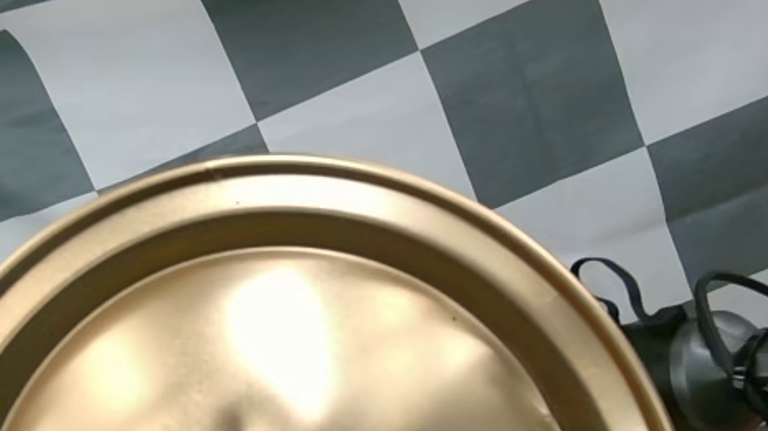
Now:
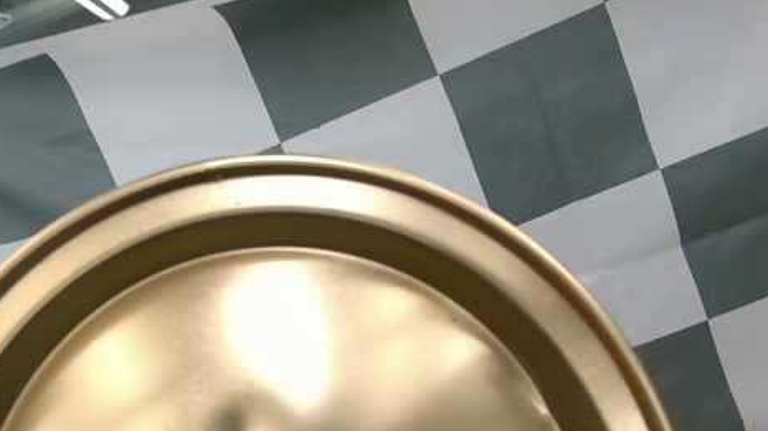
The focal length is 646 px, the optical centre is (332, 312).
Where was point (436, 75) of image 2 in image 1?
[417, 50]
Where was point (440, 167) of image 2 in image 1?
[422, 146]
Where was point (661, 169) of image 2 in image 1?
[647, 145]
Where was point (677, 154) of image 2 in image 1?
[664, 130]
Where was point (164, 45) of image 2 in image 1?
[131, 20]
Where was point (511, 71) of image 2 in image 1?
[494, 46]
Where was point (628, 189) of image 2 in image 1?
[613, 166]
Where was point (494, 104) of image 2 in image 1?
[477, 80]
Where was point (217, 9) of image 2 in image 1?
out of view
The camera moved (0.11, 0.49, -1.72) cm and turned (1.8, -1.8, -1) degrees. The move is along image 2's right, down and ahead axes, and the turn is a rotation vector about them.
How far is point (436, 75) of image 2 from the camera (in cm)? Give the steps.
In image 1: (417, 50)
Lens distortion: small
Without the rotation = (417, 50) rotated by (-1.8, 1.8, 1) degrees = (441, 74)
Shift in x = 441 - 436 = 5 px, too small to triangulate
Depth by eye ~ 59.8 cm
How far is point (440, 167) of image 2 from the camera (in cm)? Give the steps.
In image 1: (422, 146)
Lens distortion: small
Without the rotation = (422, 146) rotated by (-1.8, 1.8, 1) degrees = (445, 168)
Shift in x = 445 - 440 = 5 px, too small to triangulate
Depth by eye ~ 61.8 cm
